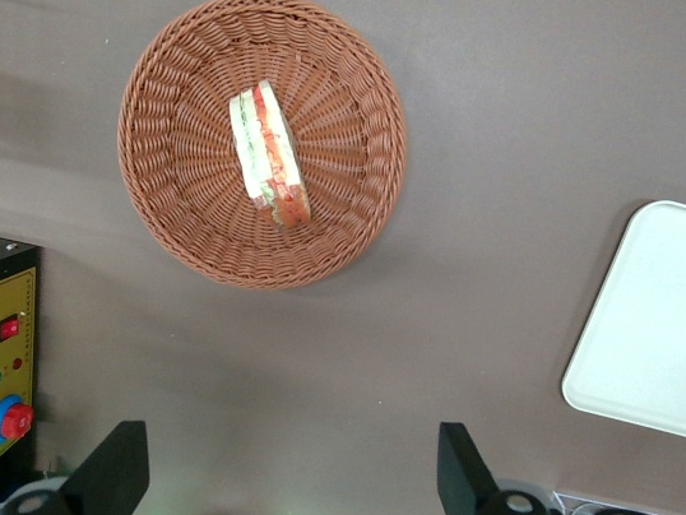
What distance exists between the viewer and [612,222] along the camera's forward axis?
55.6 cm

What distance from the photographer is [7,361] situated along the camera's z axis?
0.56 metres

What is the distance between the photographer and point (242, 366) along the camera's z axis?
61.8 cm

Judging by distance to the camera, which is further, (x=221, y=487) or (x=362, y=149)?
(x=221, y=487)

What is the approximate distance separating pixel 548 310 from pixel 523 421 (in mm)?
150

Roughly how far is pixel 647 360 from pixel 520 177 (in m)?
0.27

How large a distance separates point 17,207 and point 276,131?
351 millimetres

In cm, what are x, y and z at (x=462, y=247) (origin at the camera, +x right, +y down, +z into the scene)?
(13.6, -1.1, 57.0)

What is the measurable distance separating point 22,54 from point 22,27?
2.7cm

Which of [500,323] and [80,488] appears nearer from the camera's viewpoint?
[80,488]

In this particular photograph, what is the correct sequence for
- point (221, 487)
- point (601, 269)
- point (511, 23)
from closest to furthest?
point (511, 23), point (601, 269), point (221, 487)

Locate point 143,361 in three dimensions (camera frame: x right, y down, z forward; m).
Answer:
(-0.255, 0.133, 0.622)

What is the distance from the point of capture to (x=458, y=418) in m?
0.62

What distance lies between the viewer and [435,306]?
0.59 meters

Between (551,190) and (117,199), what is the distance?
0.49 meters

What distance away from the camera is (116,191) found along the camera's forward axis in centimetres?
57.1

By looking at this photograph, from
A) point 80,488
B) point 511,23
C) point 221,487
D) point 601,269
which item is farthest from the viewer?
point 221,487

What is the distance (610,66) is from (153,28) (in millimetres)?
479

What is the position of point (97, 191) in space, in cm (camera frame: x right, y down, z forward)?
(-28.7, -7.7, 57.2)

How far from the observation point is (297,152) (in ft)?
1.76

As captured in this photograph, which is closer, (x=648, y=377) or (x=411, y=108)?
(x=411, y=108)

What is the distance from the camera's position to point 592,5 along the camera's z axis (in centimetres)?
50.5

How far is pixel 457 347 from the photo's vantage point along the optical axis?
0.60m
